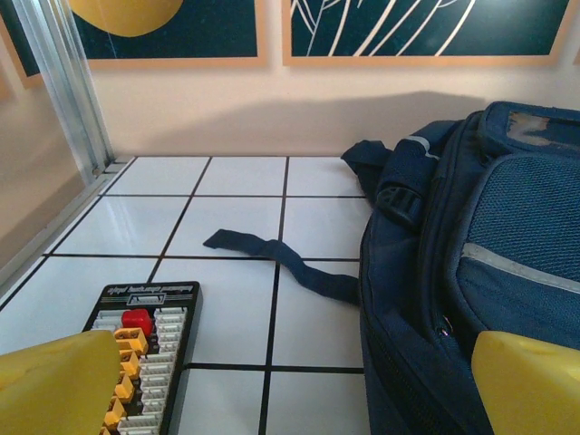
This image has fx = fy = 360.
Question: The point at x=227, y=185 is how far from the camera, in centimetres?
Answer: 40.4 cm.

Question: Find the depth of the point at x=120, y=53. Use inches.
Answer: 17.4 in.

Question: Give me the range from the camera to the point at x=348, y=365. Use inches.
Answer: 8.5 in.

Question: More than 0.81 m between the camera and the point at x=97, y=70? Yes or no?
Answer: No.

